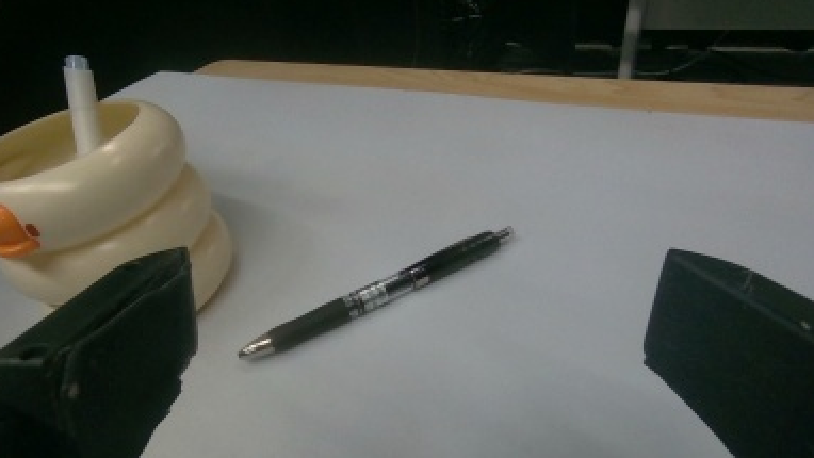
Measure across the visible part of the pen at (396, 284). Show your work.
Real span ≈ 14.9 cm
Endpoints: (242, 357), (512, 231)
Span in pixels = √((512 - 242)² + (357 - 231)²) = 298 px
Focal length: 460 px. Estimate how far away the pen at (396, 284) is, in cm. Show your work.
Depth = focal length · real span / span in pixels = 460 · 14.9 / 298 = 23.0 cm
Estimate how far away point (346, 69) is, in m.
0.565
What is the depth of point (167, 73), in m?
0.626
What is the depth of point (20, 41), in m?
0.572
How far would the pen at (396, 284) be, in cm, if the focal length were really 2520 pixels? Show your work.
Depth = focal length · real span / span in pixels = 2520 · 14.9 / 298 = 126.0 cm
